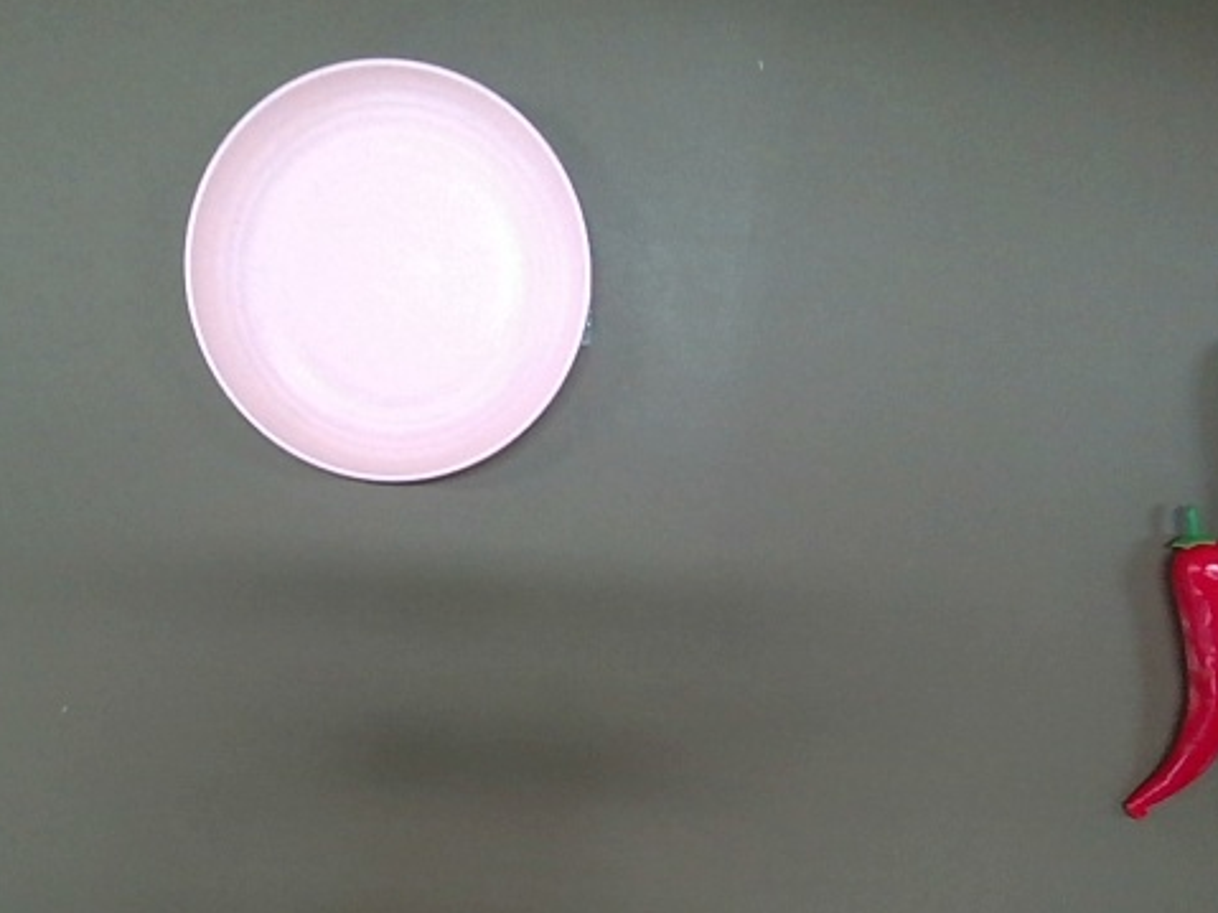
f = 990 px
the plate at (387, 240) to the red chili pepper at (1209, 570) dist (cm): 45.6
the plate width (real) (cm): 19.8
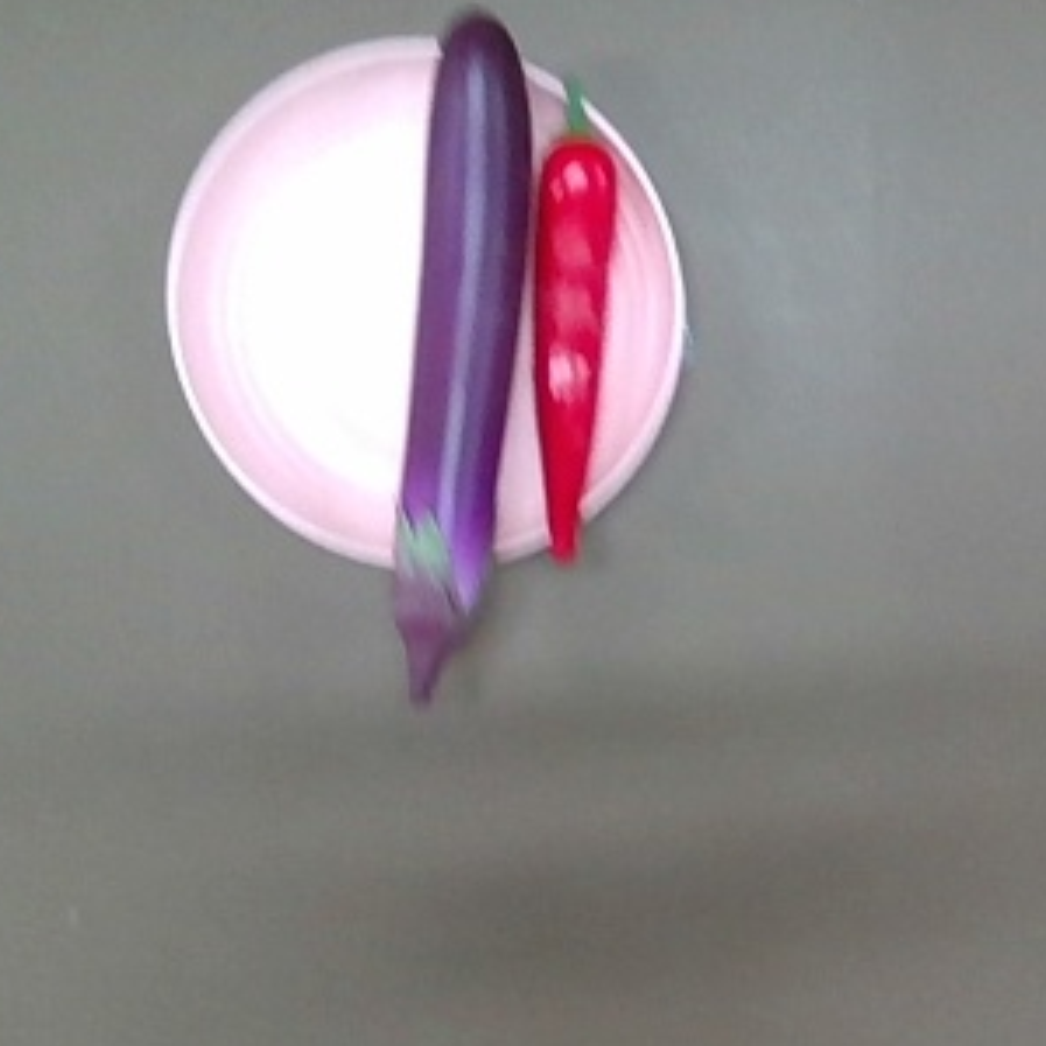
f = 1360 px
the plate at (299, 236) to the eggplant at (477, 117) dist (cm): 10.9
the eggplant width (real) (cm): 3.6
